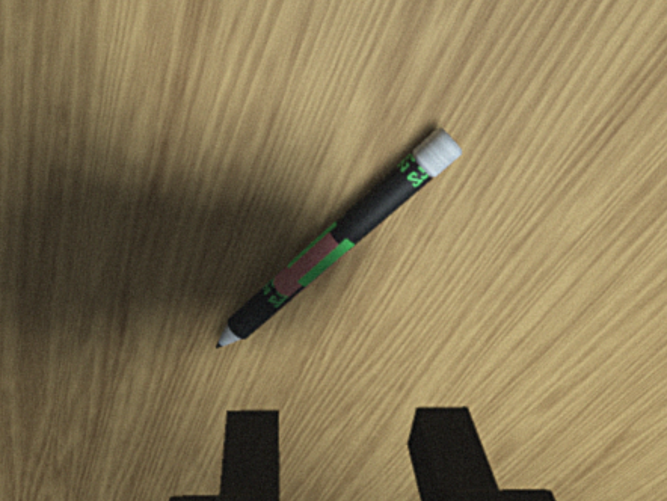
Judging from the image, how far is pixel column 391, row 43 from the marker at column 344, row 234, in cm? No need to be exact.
6 centimetres.

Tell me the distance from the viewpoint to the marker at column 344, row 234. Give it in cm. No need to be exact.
18 centimetres.

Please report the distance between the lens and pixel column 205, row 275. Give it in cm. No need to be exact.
20 centimetres.

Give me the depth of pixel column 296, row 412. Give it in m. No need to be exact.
0.25 metres.

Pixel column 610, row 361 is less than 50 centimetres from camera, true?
Yep.

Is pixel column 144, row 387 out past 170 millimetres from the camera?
Yep.

